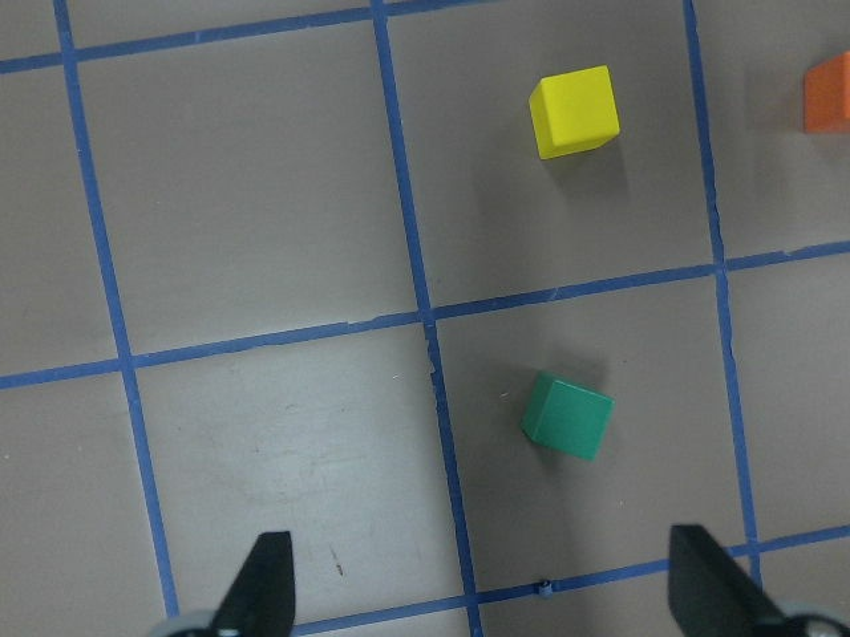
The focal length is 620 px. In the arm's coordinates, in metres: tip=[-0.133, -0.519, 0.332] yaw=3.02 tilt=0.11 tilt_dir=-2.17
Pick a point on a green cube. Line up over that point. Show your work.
Green cube: pixel (567, 417)
Where the gripper would land: (427, 386)
Error right in the image ≈ 0.100 m
Error up in the image ≈ -0.019 m
Image right, in the arm's axes = (cos(yaw), sin(yaw)) = (cos(3.02), sin(3.02)) = (-0.993, 0.121)
Image up, in the arm's axes = (-sin(yaw), cos(yaw)) = (-0.121, -0.993)
Move = error right × image right + error up × image up = 0.100 × (-0.993, 0.121) + (-0.019) × (-0.121, -0.993) = (-0.097, 0.031) m
Goal = tip + move = (-0.133, -0.519) + (-0.097, 0.031) = (-0.230, -0.488) m
Distance to move = √((-0.097)² + 0.031²) = 0.102 m
Already lined up (within 0.02 m)? 0.102 ≥ 0.02, so no
